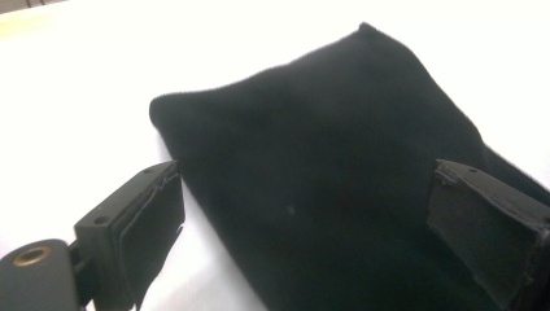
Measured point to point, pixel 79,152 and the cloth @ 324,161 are 15.1 cm apart.
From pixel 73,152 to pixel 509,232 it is 21.0 cm.
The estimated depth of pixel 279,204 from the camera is 15.1 cm.
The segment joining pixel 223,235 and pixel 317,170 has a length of 6.6 cm.
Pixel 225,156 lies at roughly 16.8 cm from the camera.
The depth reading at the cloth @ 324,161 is 17.2 cm.
